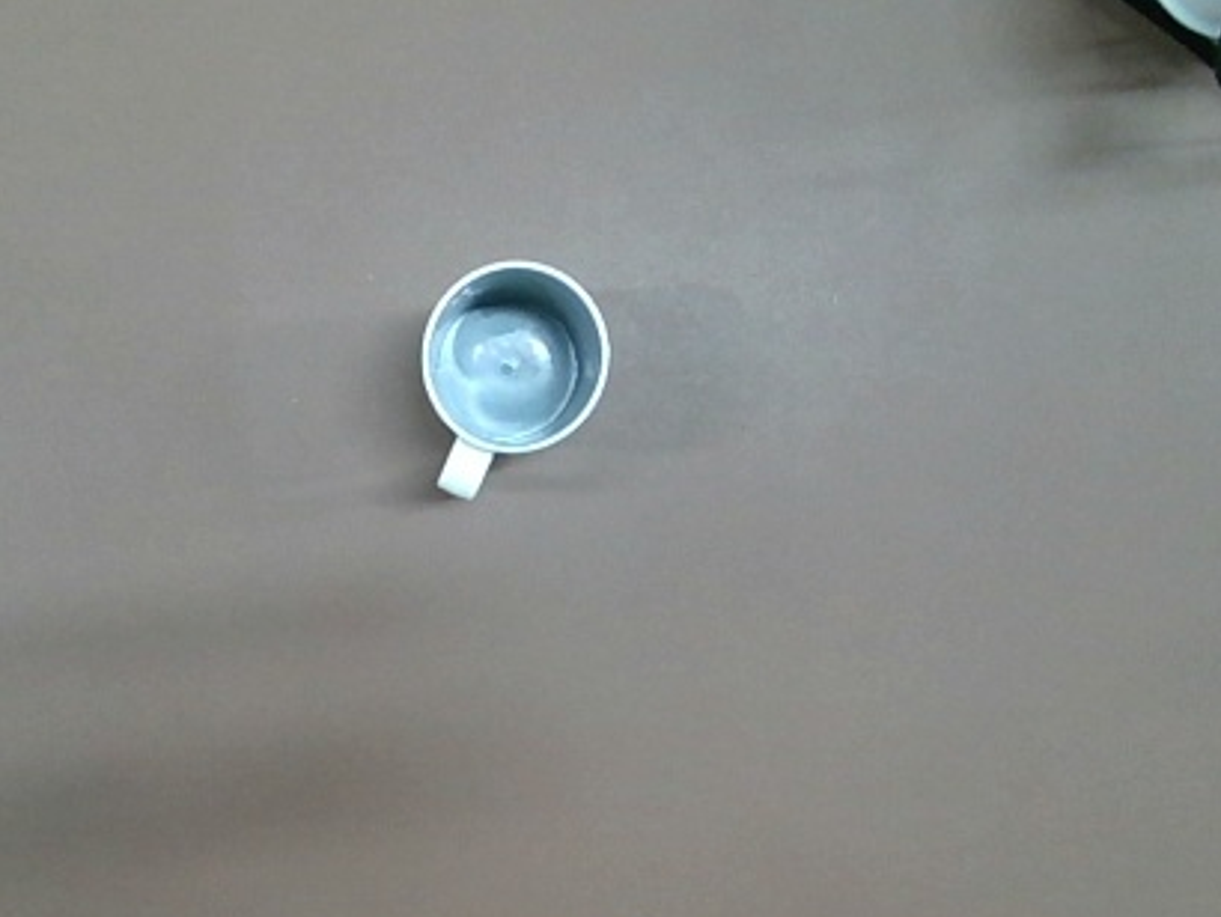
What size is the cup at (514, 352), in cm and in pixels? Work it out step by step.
Physical size: about 9.4 cm
Opposite edges: (501, 262), (529, 450)
Size in the image = sqrt((529 - 501)^2 + (450 - 262)^2) = 190 px
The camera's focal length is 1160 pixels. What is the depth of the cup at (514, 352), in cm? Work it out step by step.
Depth = focal length * physical size / size in the image = 1160 * 9.4 / 190 = 57.4 cm
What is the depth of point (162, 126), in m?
0.579
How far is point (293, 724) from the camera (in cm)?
62.0
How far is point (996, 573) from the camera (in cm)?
61.1
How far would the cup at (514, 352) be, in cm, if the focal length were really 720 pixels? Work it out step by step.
Depth = focal length * physical size / size in the image = 720 * 9.4 / 190 = 35.6 cm
